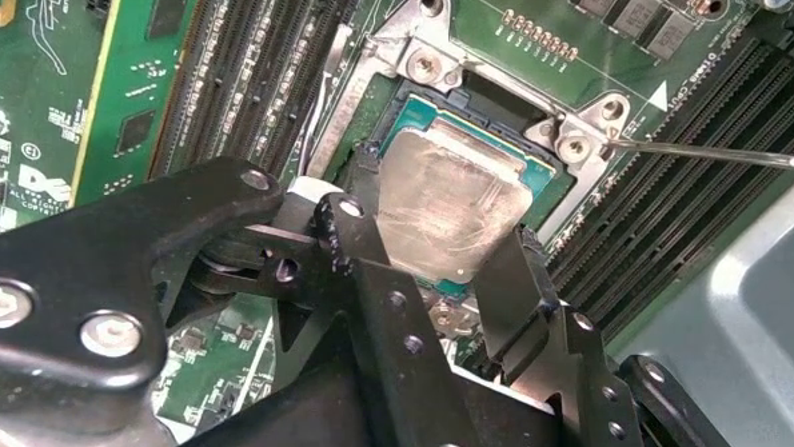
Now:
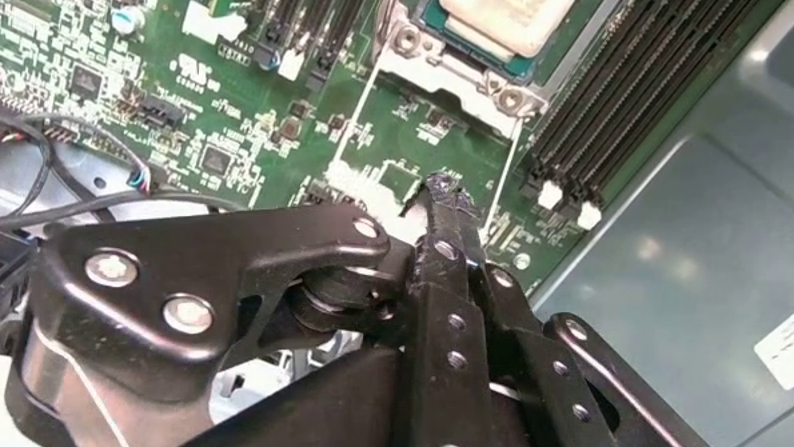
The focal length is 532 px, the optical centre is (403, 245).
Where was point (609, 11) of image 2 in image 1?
[556, 227]
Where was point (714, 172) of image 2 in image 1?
hidden
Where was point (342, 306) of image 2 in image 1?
moved
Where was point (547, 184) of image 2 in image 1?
hidden
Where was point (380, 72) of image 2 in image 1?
hidden
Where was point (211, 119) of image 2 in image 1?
hidden
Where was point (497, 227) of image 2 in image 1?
hidden
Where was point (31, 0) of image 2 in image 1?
out of view
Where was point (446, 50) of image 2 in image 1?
hidden
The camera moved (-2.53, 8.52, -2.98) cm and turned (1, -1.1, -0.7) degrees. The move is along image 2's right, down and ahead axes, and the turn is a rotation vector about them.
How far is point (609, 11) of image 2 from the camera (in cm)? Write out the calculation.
Same point in image 1: (556, 227)
Lens distortion: small
With the camera's turn undone = (556, 227) rotated by (-1, 1.1, 0.7) degrees = (567, 238)
Disparity in y = 238 - 11 = 227 px
Pixels from centre = 238 - 245 = -7 px
Depth = (focal length * move down - pixels from centre * move ahead) / disparity = (532 * 8.52 - (-7) * (-2.98)) / 227 = (4532.64 - 20.86) / 227 = 4511.78 / 227 = 19.9 cm
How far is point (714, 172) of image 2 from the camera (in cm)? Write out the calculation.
Same point in image 1: hidden, so can't triangulate
Estimated depth ≈ 19.0 cm
